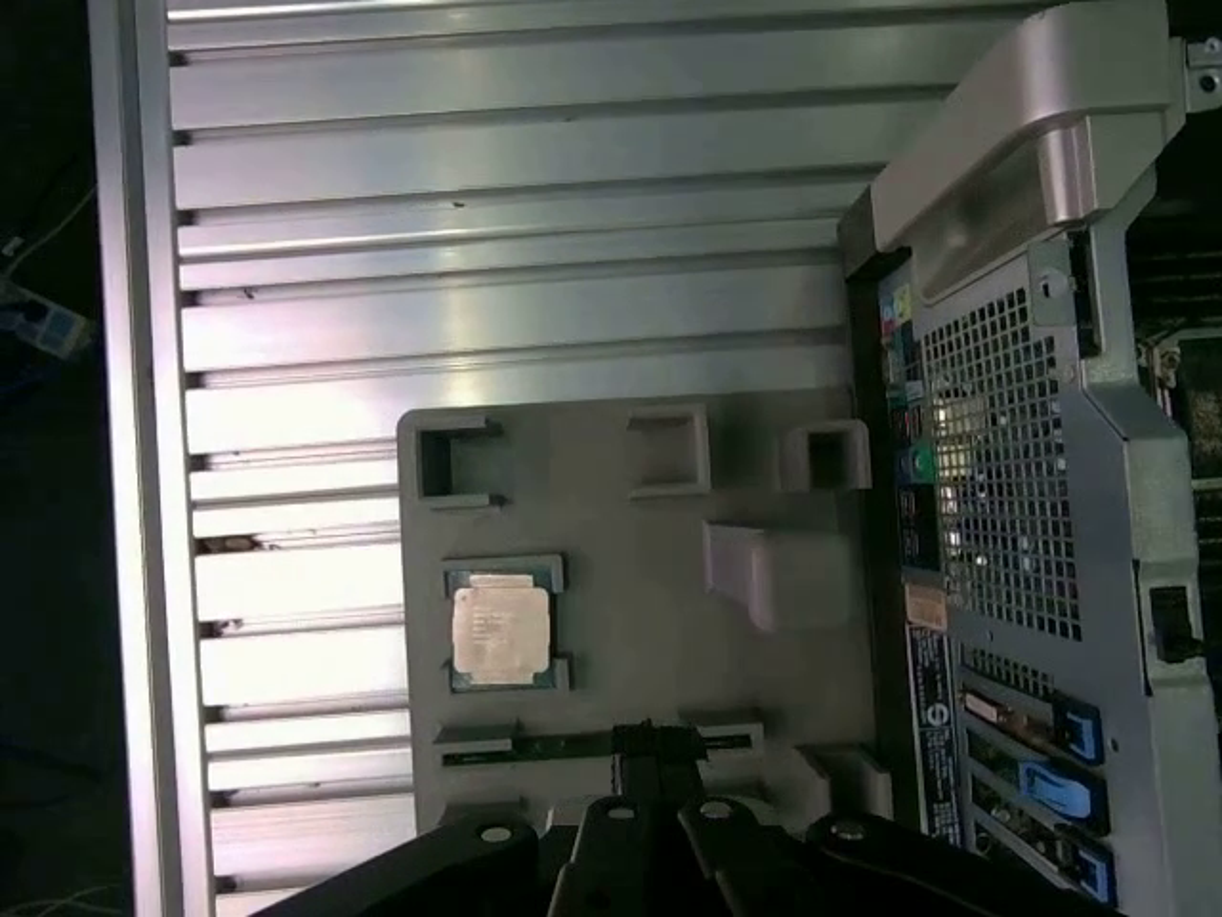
The grey parts tray is at a depth of 14 inches.
